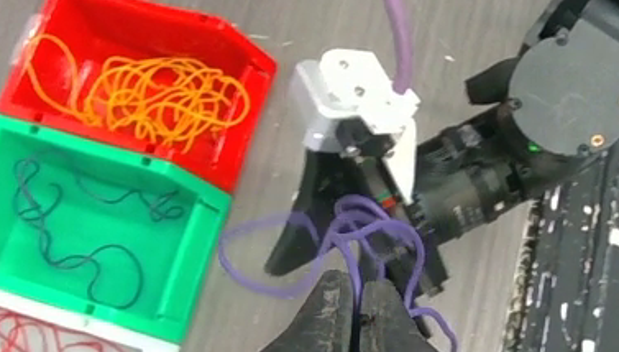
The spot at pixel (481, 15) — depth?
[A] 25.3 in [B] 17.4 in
A
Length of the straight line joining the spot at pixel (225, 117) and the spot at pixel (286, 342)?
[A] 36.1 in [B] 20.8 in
B
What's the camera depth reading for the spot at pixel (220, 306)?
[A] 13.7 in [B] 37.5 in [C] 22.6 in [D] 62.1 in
C
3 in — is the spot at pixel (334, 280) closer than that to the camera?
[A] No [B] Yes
A
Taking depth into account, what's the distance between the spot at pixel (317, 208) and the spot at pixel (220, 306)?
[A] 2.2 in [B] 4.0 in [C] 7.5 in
C
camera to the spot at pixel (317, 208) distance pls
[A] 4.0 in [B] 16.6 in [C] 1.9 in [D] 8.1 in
B
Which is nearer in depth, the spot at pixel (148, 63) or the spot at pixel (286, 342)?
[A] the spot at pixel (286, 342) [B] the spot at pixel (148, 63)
A
